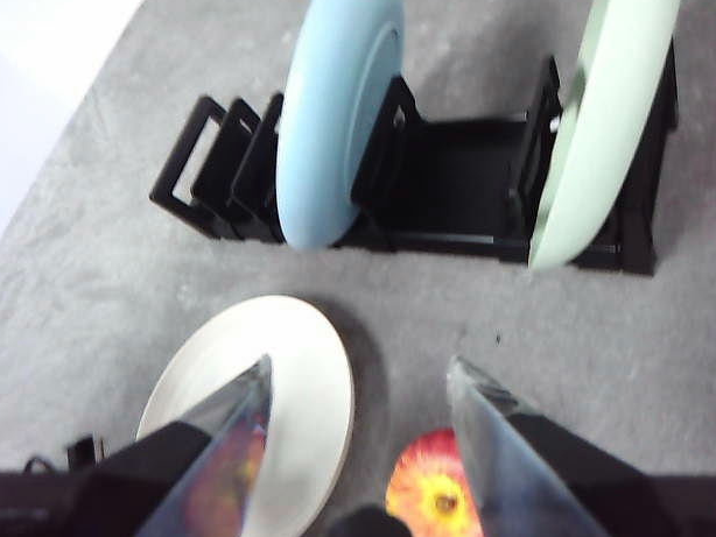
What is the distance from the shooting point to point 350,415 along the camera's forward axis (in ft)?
1.147

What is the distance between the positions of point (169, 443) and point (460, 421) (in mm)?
66

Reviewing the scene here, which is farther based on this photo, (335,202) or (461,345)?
(461,345)

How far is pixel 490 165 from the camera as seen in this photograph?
401mm

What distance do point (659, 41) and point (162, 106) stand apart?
0.662 metres

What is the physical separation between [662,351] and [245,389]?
26.6 centimetres

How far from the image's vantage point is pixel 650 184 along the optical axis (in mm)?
270

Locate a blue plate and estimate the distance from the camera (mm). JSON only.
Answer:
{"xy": [335, 121], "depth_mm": 285}

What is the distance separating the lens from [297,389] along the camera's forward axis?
39.8 cm

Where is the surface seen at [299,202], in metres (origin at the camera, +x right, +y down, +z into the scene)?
(-0.034, -0.038, 0.301)

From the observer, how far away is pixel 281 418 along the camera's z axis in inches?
15.69

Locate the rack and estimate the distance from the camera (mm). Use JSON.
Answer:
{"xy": [447, 168], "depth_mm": 420}

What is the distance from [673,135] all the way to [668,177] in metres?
0.032

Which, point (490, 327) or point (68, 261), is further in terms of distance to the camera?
point (68, 261)

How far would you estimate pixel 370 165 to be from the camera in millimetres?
369

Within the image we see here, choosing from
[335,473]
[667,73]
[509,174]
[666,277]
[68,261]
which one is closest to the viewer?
[667,73]

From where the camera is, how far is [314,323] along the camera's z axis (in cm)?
39.7

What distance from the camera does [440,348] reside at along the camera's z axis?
0.360 m

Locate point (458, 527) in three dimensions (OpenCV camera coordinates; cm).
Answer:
(5.0, 12.8, 25.9)
